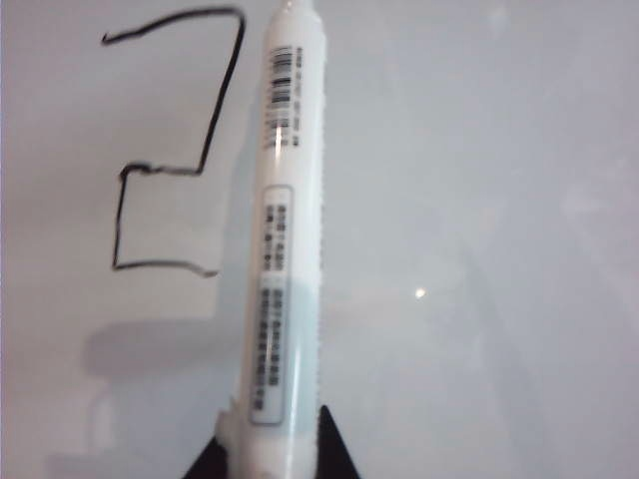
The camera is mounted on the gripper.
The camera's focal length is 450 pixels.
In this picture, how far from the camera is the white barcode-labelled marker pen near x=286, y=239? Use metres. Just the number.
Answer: 0.091
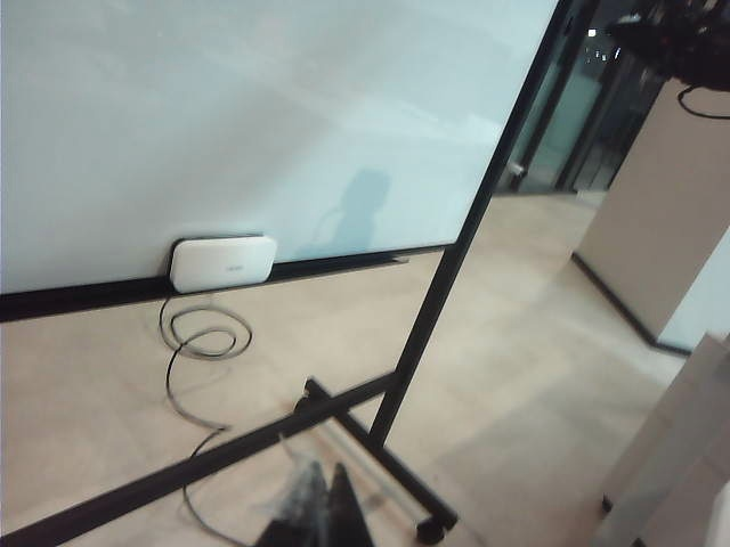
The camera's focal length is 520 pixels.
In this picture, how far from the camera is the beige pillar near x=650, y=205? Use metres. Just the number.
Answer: 2.788
